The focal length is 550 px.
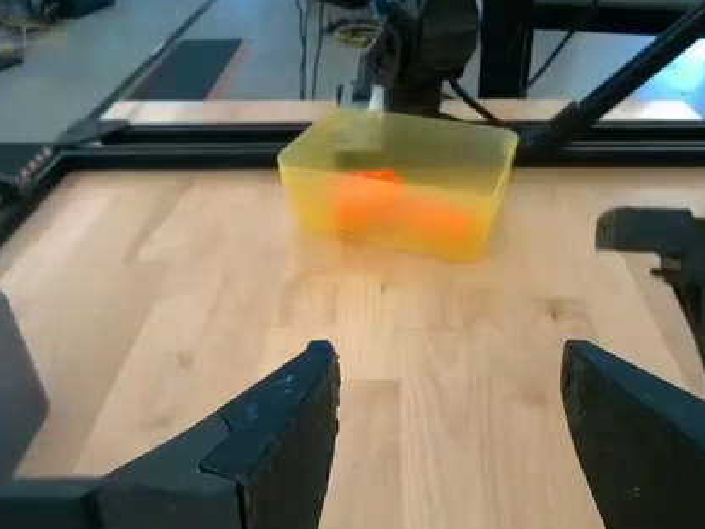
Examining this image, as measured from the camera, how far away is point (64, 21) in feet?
13.44

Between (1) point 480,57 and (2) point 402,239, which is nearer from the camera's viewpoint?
(2) point 402,239

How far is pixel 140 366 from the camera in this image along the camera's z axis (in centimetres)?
38.2

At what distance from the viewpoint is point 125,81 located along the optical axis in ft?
10.17

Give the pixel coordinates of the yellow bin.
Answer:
(489, 162)

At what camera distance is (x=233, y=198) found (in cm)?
54.5

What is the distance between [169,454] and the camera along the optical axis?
0.07 meters

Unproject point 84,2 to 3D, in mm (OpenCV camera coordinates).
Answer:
(-1891, -1860, 4128)

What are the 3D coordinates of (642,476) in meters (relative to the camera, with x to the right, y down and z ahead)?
(0.041, 0.030, 0.073)

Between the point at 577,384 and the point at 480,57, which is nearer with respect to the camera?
the point at 577,384

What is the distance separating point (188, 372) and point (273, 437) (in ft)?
1.07

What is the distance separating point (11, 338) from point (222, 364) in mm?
120

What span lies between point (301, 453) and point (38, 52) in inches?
165.83

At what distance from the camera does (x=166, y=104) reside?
73.5cm

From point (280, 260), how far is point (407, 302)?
4.60 inches

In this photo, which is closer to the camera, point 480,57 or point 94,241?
point 94,241

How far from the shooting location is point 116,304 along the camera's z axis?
433 mm

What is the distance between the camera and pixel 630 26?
844 mm
